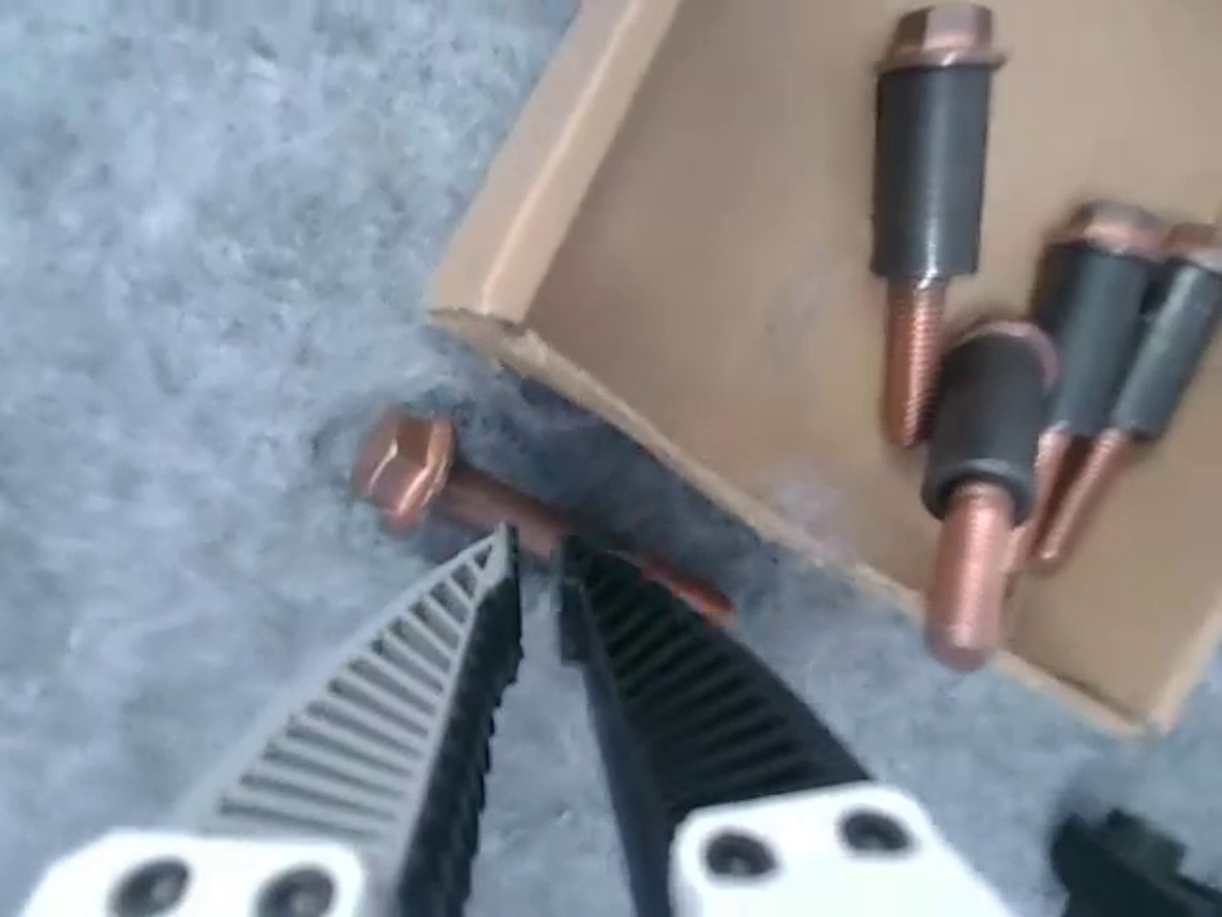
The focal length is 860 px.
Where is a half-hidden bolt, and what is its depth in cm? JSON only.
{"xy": [940, 62], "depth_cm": 13.2}
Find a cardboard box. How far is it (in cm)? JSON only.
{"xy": [659, 256], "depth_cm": 13.9}
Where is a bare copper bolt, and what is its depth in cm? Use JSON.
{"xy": [409, 469], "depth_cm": 12.1}
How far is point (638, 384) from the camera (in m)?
0.142
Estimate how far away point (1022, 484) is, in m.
0.137
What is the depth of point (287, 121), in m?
0.118
